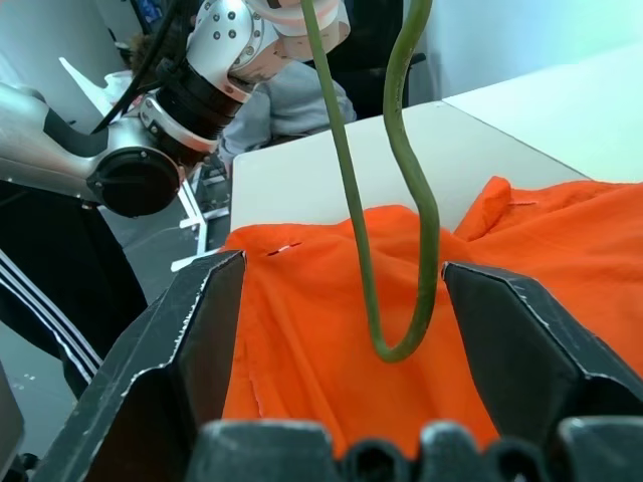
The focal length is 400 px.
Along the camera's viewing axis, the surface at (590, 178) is 392 millimeters out.
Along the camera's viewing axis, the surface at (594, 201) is 313 millimeters out.
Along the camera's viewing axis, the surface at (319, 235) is 387 millimeters out.
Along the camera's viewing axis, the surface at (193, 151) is 320 millimeters out.
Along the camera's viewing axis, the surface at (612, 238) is 283 millimeters out.
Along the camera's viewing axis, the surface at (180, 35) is 270 millimeters out.
